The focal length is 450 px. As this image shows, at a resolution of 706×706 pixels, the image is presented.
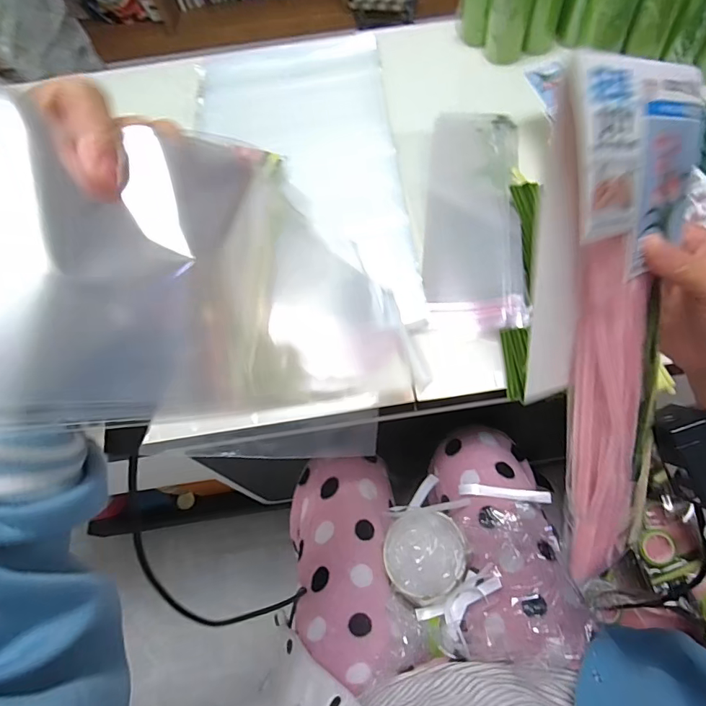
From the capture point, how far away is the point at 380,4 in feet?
5.58

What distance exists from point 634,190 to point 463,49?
760 millimetres

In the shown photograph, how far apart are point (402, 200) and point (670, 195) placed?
447mm

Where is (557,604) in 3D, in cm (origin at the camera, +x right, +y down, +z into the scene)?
(22.4, 27.5, 45.6)

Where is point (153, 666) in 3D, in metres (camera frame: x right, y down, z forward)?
(-0.370, 0.598, 0.878)

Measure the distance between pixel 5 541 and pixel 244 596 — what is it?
92.7 centimetres

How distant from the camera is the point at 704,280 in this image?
22.4cm

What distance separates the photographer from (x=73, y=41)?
5.222 ft

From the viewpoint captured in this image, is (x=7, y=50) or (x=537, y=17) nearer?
(x=537, y=17)

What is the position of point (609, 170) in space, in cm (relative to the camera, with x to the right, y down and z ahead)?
(11.9, -8.3, 19.5)

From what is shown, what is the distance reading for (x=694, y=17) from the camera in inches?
24.79

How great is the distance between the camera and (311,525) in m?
0.56

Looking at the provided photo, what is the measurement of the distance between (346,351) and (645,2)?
0.67 metres

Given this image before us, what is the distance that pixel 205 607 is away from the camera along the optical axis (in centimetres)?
97.0

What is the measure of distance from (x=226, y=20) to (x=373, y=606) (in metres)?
2.38

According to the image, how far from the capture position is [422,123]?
717mm

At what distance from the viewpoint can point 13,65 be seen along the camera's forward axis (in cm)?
130.4

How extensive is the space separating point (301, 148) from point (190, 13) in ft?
6.30

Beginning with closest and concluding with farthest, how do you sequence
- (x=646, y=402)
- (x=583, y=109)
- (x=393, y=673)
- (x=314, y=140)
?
(x=583, y=109), (x=646, y=402), (x=393, y=673), (x=314, y=140)

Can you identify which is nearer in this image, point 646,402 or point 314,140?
point 646,402

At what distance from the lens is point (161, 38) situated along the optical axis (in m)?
1.96

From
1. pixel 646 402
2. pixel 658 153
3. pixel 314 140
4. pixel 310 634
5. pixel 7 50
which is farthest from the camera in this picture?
pixel 7 50

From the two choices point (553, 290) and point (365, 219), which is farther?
point (365, 219)
